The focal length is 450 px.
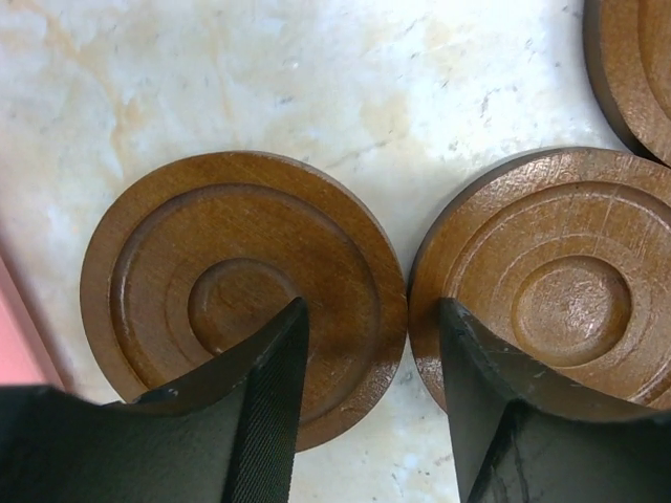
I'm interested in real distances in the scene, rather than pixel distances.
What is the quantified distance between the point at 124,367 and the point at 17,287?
50 millimetres

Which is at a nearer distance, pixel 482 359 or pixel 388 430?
pixel 482 359

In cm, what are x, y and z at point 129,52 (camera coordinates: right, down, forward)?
(-6.4, -6.2, 14.6)

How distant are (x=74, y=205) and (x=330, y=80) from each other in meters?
0.10

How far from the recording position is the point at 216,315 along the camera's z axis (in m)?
0.16

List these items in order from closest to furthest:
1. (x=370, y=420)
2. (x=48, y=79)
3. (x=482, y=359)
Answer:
1. (x=482, y=359)
2. (x=48, y=79)
3. (x=370, y=420)

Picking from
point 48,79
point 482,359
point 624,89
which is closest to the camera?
point 482,359

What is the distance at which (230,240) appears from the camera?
149 millimetres

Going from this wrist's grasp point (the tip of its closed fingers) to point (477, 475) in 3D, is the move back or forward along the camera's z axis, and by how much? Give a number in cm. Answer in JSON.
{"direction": "back", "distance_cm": 5.6}

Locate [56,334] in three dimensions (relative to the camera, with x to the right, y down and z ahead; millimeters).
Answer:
(-102, 31, 174)

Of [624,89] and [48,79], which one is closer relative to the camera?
[624,89]

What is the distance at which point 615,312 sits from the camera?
0.484 feet

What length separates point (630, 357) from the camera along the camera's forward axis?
14.8 cm

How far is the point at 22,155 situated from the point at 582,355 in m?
0.20

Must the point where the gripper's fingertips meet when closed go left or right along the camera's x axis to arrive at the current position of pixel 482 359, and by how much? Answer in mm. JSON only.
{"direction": "right", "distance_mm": 17}

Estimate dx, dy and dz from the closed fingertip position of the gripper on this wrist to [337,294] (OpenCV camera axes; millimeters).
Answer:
(-12, -5, 1)

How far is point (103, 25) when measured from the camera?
0.14 m

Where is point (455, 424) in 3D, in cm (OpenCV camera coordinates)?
(3.2, 4.6, 11.7)

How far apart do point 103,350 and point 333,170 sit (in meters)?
0.10

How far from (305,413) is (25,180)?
0.405ft

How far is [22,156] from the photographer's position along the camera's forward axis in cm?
15.8

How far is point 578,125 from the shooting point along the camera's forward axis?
139 millimetres

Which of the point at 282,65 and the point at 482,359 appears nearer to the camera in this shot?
the point at 482,359

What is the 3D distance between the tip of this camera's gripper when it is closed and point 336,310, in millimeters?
13

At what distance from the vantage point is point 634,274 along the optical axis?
14.1 cm

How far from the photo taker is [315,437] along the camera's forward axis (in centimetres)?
16.3

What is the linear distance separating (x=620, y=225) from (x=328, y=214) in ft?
0.31
